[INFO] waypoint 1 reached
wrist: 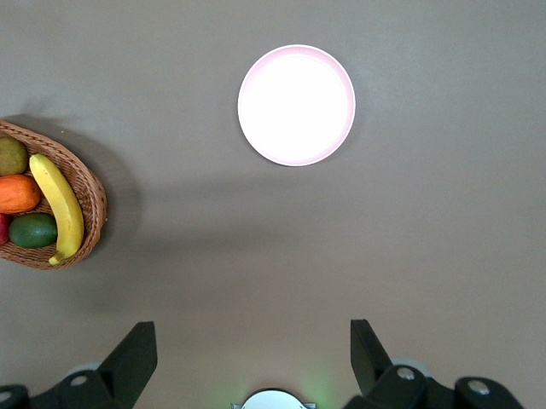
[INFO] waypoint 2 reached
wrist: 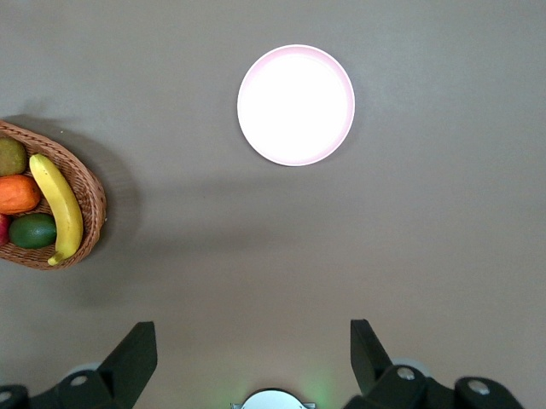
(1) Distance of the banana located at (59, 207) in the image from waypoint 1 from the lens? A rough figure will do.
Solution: 0.59m
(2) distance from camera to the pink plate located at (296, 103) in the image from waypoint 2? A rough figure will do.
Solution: 0.57m
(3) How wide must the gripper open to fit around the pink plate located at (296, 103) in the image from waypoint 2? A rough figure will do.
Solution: 0.20m
